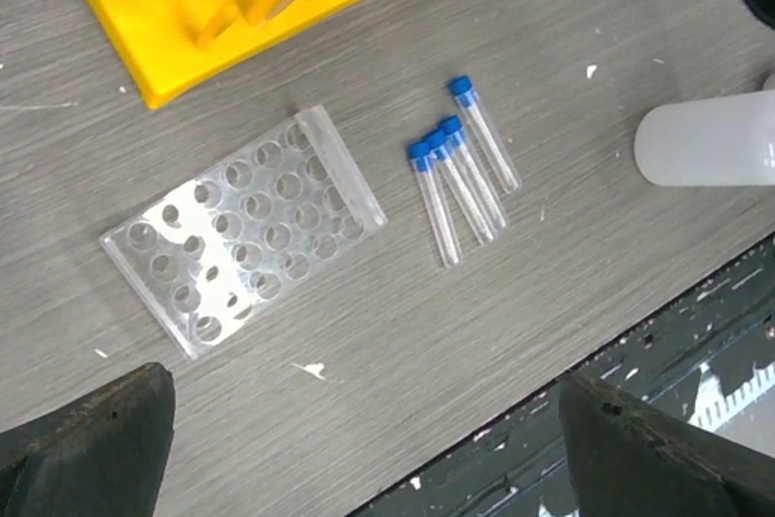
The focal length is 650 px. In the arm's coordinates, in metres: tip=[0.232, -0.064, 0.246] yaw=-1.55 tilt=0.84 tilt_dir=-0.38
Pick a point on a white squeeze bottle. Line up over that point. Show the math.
White squeeze bottle: at (748, 139)
Spot straight below the gripper: (214, 290)
Offset right in the picture ~ 0.315 m
Offset up in the picture ~ 0.086 m
Picture right, in the arm's axes = (cos(yaw), sin(yaw)) = (cos(-1.55), sin(-1.55)) = (0.021, -1.000)
Picture up, in the arm's axes = (-sin(yaw), cos(yaw)) = (1.000, 0.021)
Move = offset right * picture right + offset up * picture up = 0.315 * (0.021, -1.000) + 0.086 * (1.000, 0.021) = (0.093, -0.313) m
Target = tip + move = (0.232, -0.064) + (0.093, -0.313) = (0.325, -0.377) m
Distance to move = sqrt(0.093**2 + (-0.313)**2) = 0.327 m
Already lined up (within 0.02 m)? 0.327 >= 0.02, so no
